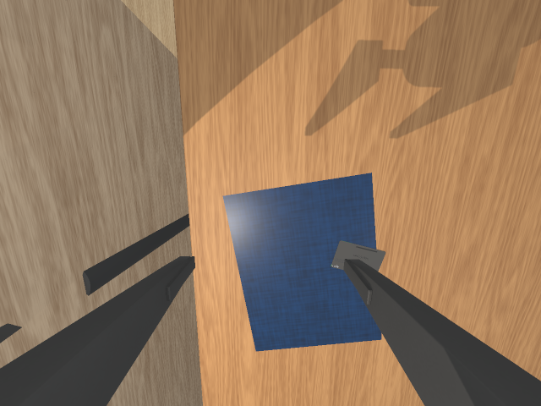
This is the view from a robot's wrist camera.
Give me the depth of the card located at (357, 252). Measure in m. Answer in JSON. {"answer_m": 0.346}
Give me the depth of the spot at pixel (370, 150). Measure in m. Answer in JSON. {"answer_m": 0.311}
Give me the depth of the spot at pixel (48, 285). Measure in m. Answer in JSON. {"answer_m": 0.305}
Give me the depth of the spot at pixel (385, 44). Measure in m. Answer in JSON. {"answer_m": 0.281}
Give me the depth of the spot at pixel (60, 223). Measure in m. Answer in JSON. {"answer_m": 0.319}
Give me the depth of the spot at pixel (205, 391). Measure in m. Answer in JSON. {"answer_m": 0.428}
